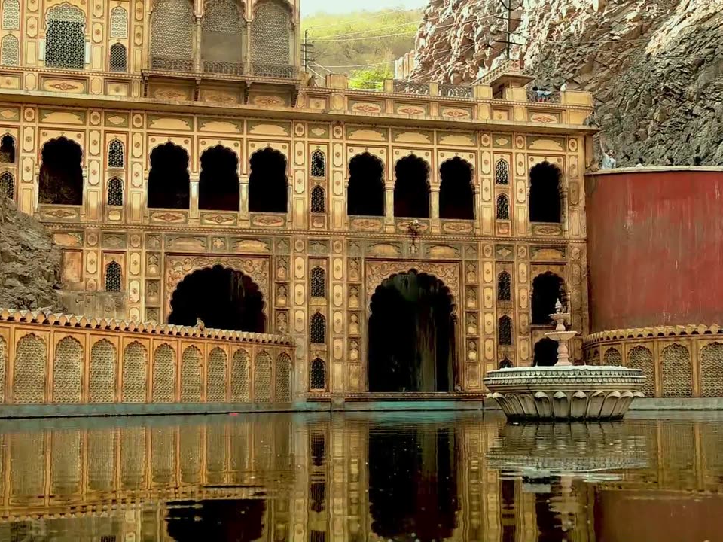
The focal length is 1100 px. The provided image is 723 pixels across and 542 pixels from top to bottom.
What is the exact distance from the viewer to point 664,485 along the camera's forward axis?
19.4ft

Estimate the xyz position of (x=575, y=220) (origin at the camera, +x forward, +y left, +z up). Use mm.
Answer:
(29153, -5701, 1337)

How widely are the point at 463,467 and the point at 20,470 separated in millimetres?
2956

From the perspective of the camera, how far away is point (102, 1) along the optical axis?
27.6 metres

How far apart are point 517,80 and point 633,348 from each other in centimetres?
830

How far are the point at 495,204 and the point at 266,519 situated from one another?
977 inches

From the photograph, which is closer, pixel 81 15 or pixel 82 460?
pixel 82 460

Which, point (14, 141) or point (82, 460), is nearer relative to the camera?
point (82, 460)

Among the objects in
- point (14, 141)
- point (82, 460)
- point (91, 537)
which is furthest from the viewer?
point (14, 141)

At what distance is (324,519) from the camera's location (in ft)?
15.2

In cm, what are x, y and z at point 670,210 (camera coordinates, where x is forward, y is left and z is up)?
(2671, -758, 149)

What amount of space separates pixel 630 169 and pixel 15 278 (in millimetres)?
15067

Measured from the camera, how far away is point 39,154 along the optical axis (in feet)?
87.5

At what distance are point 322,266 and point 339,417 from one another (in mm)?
6507

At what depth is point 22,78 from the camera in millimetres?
26604

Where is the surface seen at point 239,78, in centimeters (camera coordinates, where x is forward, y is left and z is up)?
(2723, 302, 477)

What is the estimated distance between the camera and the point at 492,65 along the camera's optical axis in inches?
2133

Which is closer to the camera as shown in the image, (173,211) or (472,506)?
(472,506)

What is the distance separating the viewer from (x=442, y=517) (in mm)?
4651

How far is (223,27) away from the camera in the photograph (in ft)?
91.5

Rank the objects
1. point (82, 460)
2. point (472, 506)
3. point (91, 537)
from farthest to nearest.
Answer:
point (82, 460) > point (472, 506) > point (91, 537)

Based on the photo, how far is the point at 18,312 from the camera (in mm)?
19094

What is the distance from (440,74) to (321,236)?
3482 centimetres
